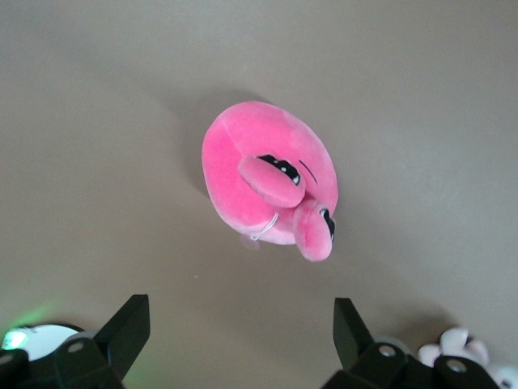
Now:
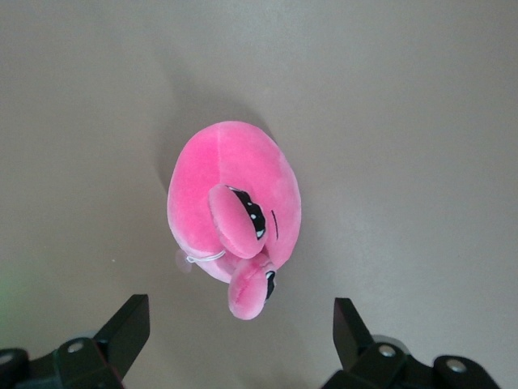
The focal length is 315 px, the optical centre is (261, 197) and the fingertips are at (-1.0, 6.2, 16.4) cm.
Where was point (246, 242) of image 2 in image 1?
[287, 191]
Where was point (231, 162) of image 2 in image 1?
[245, 138]
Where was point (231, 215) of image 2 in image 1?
[264, 174]
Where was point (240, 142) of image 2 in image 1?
[244, 119]
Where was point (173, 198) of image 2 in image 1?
[214, 194]
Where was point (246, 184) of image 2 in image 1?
[266, 149]
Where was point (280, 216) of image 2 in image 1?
[309, 162]
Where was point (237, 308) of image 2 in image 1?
[309, 252]
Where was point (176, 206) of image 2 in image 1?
[219, 199]
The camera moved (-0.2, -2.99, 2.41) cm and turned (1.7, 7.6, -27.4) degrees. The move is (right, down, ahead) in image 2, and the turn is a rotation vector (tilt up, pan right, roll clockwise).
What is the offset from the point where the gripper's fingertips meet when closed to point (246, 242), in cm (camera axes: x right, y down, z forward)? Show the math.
In image 1: (287, 191)
Lens distortion: small
With the camera's turn undone = (287, 191) rotated by (-1.7, -7.6, 27.4) degrees = (244, 203)
Shift in y = 203 - 242 = -39 px
Pixels from centre = 203 - 197 = 6 px
Depth = (focal length * move down - pixels from centre * move ahead) / shift = (315 * (-2.99) - 6 * 2.41) / (-39) = (-941.85 - 14.46) / (-39) = -956.31 / (-39) = 24.5 cm
Right of the camera = (x - centre x) * depth / focal length = (246 - 261) * 24.5 / 315 = -1.2 cm
Down from the camera = (y - centre y) * depth / focal length = (242 - 197) * 24.5 / 315 = 3.5 cm
Offset = (right, down, depth) - fingertips = (-1.2, 3.5, 24.5) - (-1.0, 6.2, 16.4) = (-0.2, -2.7, 8.1) cm
Between the fingers? no
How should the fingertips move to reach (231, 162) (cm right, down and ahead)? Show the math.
In image 1: (245, 138)
Lens distortion: small
With the camera's turn undone = (245, 138) rotated by (-1.7, -7.6, 27.4) degrees = (231, 136)
Shift in y = 136 - 162 = -26 px
Pixels from centre = 136 - 197 = -61 px
Depth = (focal length * move down - pixels from centre * move ahead) / shift = (315 * (-2.99) - (-61) * 2.41) / (-26) = (-941.85 - (-147.01)) / (-26) = -794.84 / (-26) = 30.6 cm
Right of the camera = (x - centre x) * depth / focal length = (231 - 261) * 30.6 / 315 = -2.9 cm
Down from the camera = (y - centre y) * depth / focal length = (162 - 197) * 30.6 / 315 = -3.4 cm
Offset = (right, down, depth) - fingertips = (-2.9, -3.4, 30.6) - (-1.0, 6.2, 16.4) = (-1.9, -9.6, 14.2) cm
Between the fingers? no
